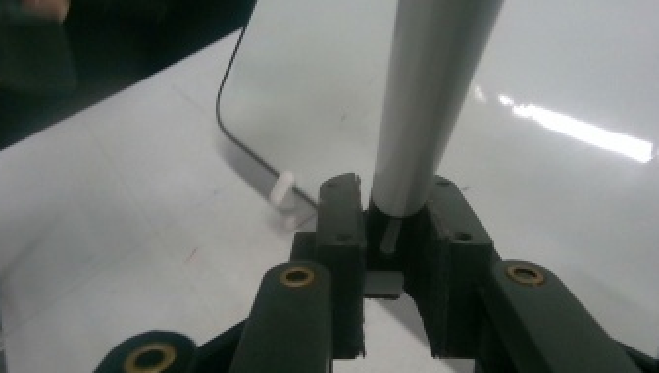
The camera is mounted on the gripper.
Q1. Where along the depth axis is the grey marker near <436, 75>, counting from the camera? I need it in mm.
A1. I'd say 56 mm.

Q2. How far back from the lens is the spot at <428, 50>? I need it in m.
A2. Roughly 0.054 m.

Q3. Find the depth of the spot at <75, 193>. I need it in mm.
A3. Close to 363 mm.

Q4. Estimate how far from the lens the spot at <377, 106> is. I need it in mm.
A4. It's 220 mm away.

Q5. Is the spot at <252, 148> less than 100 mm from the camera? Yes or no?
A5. no

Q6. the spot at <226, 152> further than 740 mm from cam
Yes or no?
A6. no

